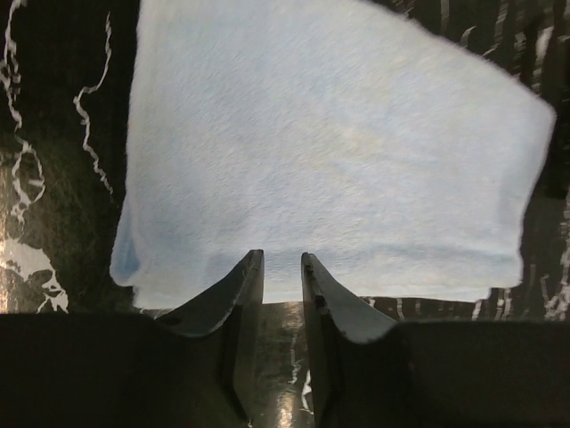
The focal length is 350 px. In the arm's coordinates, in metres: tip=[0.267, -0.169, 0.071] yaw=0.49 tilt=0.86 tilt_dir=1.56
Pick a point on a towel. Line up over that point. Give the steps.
Towel: pixel (323, 128)
Going straight down, the gripper lands at: (234, 238)
Gap right in the picture ~ 0.054 m
Gap up in the picture ~ 0.064 m
Picture right, in the arm's axes = (cos(yaw), sin(yaw)) = (cos(0.49), sin(0.49)) = (0.882, 0.471)
Picture up, in the arm's axes = (-sin(yaw), cos(yaw)) = (-0.471, 0.882)
Move = gap right * picture right + gap up * picture up = 0.054 * (0.882, 0.471) + 0.064 * (-0.471, 0.882) = (0.017, 0.082) m
Target = tip + move = (0.267, -0.169) + (0.017, 0.082) = (0.284, -0.087) m
Distance to move = sqrt(0.017**2 + 0.082**2) = 0.084 m
Lined up before the move (within 0.02 m)? 0.084 >= 0.02, so no
